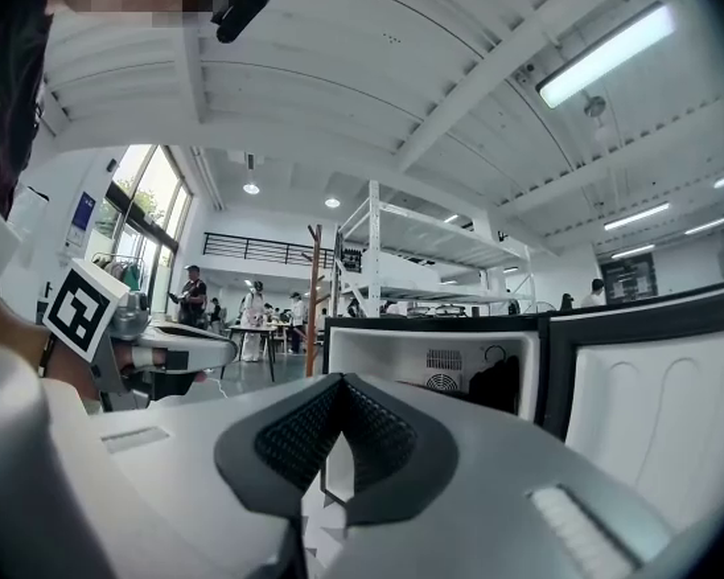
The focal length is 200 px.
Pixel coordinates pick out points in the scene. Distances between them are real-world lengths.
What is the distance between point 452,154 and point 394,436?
2.433 m

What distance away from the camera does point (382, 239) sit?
151.8 centimetres

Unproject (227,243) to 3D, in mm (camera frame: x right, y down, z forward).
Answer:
(-4463, -1481, 5710)

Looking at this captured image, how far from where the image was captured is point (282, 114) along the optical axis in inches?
50.03

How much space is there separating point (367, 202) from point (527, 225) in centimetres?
363.2

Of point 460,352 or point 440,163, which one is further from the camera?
point 440,163

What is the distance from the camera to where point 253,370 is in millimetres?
2889

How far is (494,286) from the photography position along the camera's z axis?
2234 millimetres

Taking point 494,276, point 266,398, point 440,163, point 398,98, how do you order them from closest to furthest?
point 266,398 < point 398,98 < point 440,163 < point 494,276

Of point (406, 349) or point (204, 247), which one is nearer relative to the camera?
point (406, 349)

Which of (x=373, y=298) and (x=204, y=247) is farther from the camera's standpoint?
(x=204, y=247)

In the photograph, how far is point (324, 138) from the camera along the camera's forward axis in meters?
1.530

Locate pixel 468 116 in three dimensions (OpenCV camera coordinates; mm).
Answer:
(958, -1476, 1276)

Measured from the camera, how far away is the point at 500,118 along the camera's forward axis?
1.212m

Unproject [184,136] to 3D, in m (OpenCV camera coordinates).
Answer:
(-1.528, -1.307, 1.054)

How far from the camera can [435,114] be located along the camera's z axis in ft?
4.159

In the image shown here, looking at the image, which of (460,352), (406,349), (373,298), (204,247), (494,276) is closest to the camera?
(460,352)

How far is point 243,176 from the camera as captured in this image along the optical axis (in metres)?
4.394

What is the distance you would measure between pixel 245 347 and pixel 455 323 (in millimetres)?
4144

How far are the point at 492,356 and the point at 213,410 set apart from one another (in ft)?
1.652

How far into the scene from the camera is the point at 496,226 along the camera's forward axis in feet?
8.182

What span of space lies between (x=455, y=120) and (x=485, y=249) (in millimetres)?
1090

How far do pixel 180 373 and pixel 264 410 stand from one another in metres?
0.162
